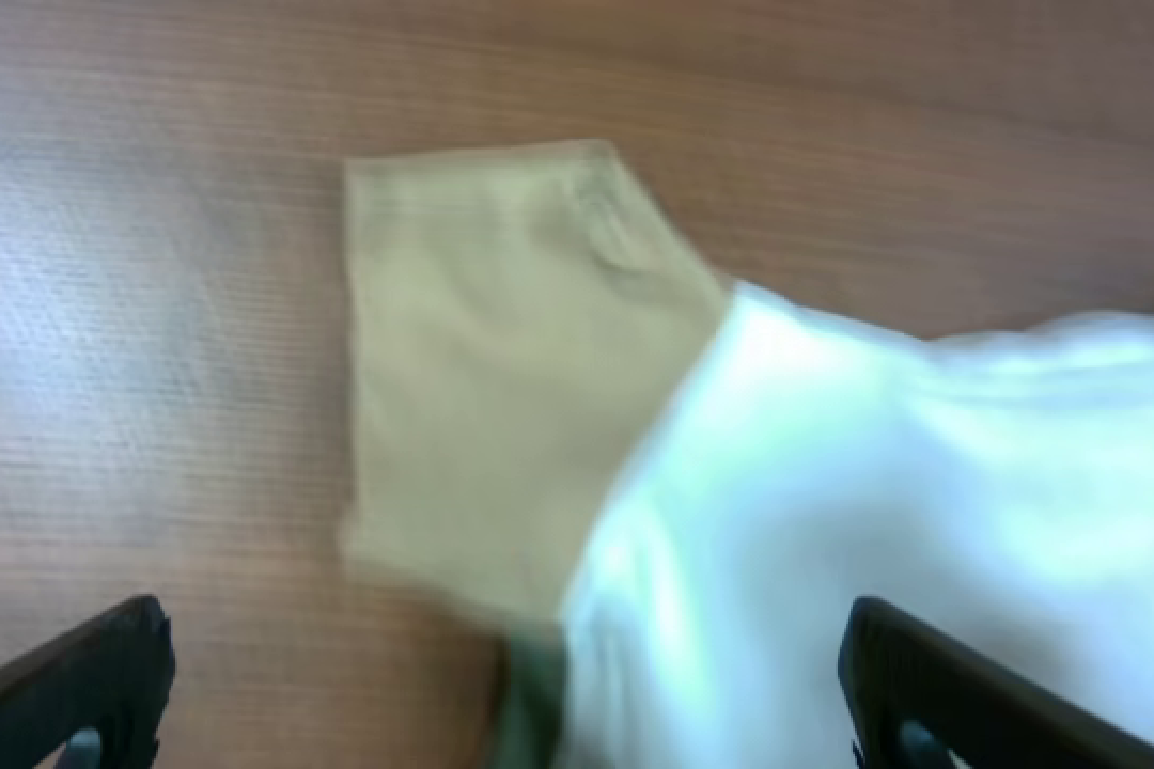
From end to end, how long is the cloth at pixel 541,302 in cm? Tell me briefly.
=> About 12 centimetres, I think.
Ignore everything else; how wide is the cloth at pixel 541,302 in cm? Tell me briefly.
=> roughly 8 centimetres
